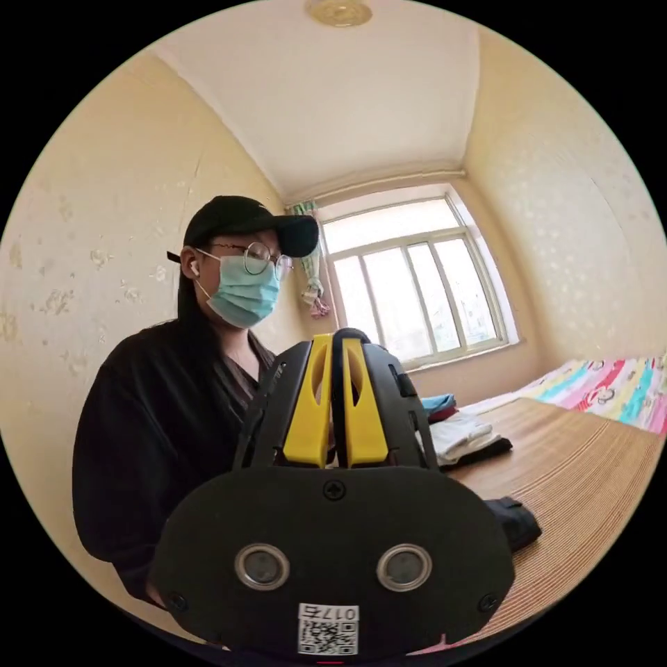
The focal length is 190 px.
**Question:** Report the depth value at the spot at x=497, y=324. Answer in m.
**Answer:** 1.777

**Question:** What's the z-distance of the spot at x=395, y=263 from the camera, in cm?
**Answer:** 220.6

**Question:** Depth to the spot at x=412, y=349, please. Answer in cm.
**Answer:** 208.3

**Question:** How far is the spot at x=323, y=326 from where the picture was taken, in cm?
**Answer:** 218.8

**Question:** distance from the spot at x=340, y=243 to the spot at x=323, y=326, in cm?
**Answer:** 115.3

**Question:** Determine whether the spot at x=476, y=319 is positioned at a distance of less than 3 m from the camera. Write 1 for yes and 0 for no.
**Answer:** 1

